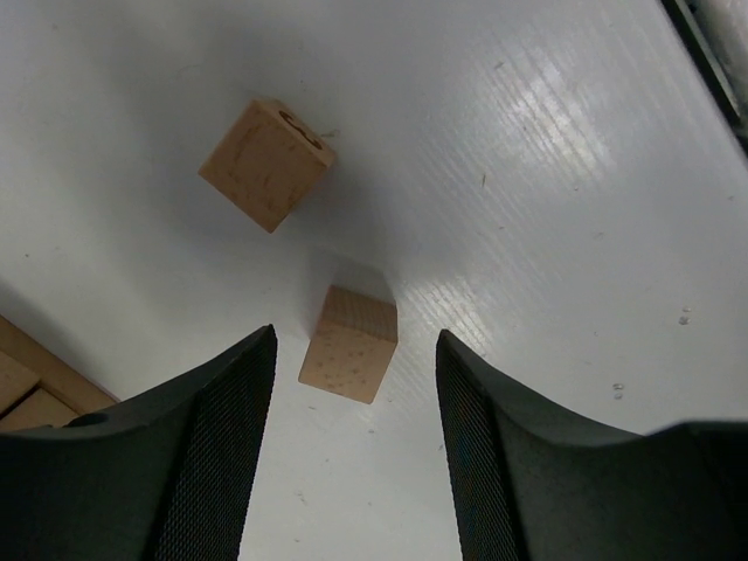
The side-to-side move that centers the gripper on the plain wood block seen at column 40, row 409 is 13cm left.
The depth of the plain wood block seen at column 40, row 409 is 19cm.
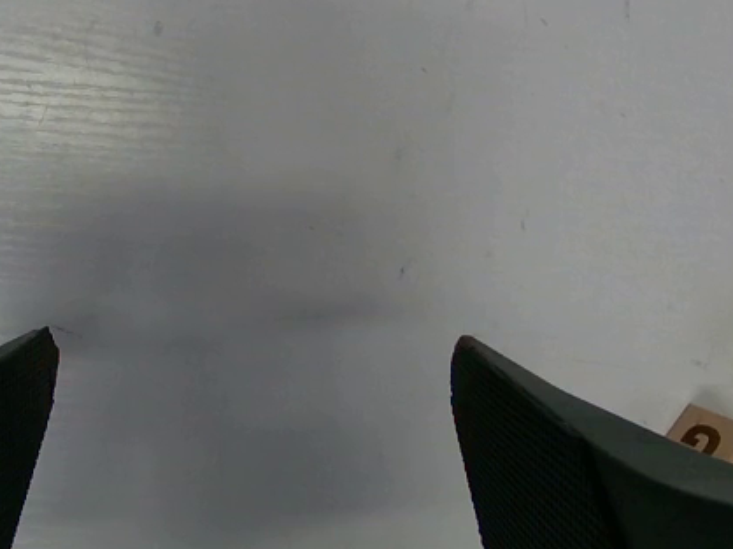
The side-to-side move that centers the gripper on the wood block seen at column 718, row 435 is 18cm right.
The depth of the wood block seen at column 718, row 435 is 27cm.
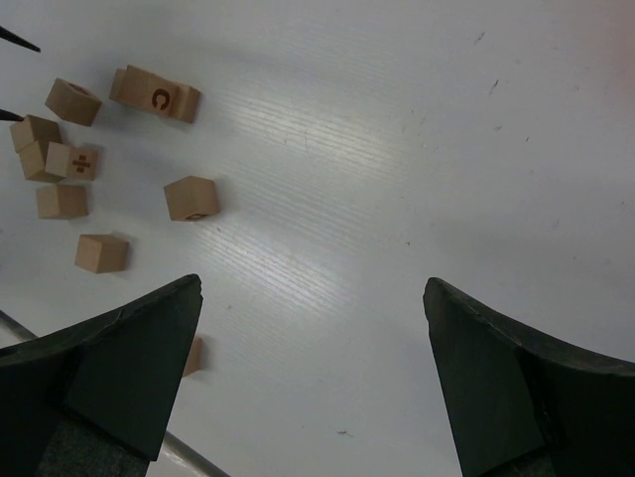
The side-to-side move that centers the gripper on the tan wood block seen at column 32, row 129 is 28cm left.
The depth of the tan wood block seen at column 32, row 129 is 38cm.
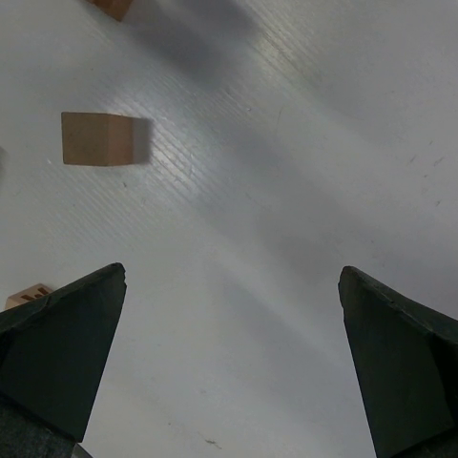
The side-to-side move that centers the gripper on the plain wood block seen at column 118, row 13 is 7cm left.
The depth of the plain wood block seen at column 118, row 13 is 22cm.
